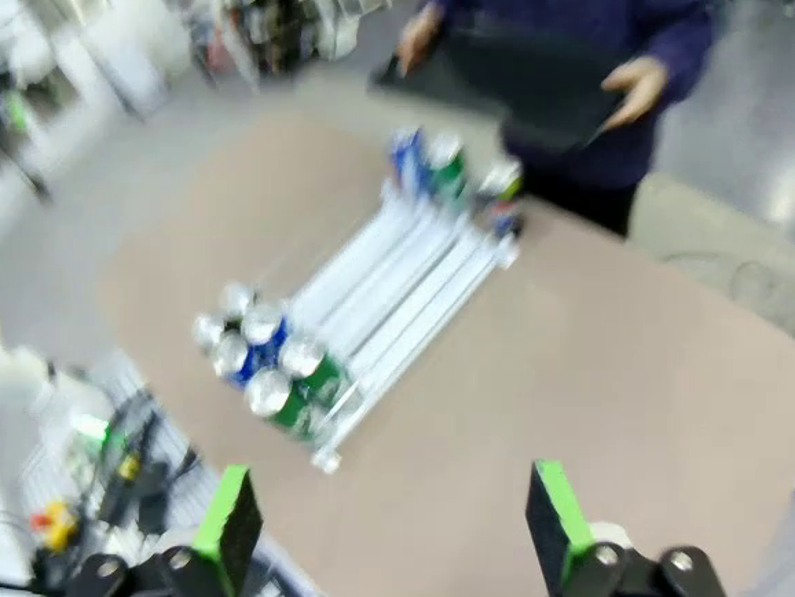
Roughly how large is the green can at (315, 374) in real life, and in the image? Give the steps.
Real size ≈ 8.6 cm
Edges: (288, 340), (336, 399)
Size in the image = √((336 − 288)² + (399 − 340)²) = 76 px
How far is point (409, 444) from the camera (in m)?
0.580
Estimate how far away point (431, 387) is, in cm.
61.0
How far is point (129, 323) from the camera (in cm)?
82.0
